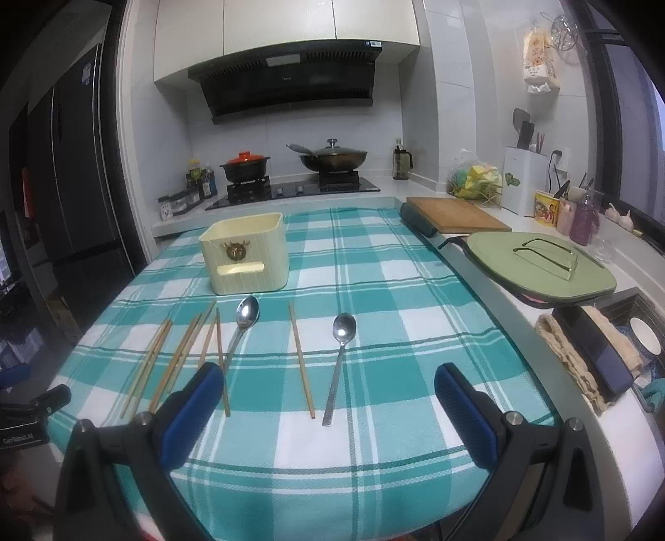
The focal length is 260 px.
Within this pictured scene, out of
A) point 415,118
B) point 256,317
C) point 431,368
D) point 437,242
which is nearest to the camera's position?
point 431,368

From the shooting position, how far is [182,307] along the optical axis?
1.515ft

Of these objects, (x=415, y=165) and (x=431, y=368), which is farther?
(x=415, y=165)

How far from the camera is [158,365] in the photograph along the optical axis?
0.326 meters

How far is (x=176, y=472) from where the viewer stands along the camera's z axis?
18.4cm

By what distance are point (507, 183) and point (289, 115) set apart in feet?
3.746

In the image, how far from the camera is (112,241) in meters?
0.835

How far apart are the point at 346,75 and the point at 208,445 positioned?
1422mm

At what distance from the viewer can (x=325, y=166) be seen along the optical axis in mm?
1009

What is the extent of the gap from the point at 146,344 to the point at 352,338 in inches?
14.36

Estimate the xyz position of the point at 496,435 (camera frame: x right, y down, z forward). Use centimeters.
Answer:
(5.5, 4.8, 5.9)

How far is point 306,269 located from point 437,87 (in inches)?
36.06

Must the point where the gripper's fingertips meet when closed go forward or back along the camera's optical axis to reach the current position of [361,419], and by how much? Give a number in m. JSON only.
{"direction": "forward", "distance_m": 0.121}

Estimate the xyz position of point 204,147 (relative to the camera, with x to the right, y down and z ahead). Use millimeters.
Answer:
(-727, -830, 1216)

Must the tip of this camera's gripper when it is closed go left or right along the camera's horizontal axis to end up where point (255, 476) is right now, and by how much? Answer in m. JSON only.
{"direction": "left", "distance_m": 0.072}

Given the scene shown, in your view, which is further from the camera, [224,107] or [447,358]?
[224,107]

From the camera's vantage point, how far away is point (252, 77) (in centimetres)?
88.6

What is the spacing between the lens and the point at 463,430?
0.258 feet

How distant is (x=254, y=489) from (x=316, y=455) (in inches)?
2.91

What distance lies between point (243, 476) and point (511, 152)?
109.2cm

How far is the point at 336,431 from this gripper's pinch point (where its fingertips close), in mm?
160

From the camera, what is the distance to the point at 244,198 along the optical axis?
3.443ft

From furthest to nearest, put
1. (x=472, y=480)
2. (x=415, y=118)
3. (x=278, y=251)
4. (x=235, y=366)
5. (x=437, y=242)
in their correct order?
(x=415, y=118)
(x=437, y=242)
(x=278, y=251)
(x=235, y=366)
(x=472, y=480)

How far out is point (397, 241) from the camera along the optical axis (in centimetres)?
65.2

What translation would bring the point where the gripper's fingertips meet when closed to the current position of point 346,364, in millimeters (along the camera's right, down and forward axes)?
(23, 64, 196)

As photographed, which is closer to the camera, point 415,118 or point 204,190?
point 415,118

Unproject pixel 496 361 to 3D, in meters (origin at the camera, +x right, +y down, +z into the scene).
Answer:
(0.234, 0.103, 0.288)
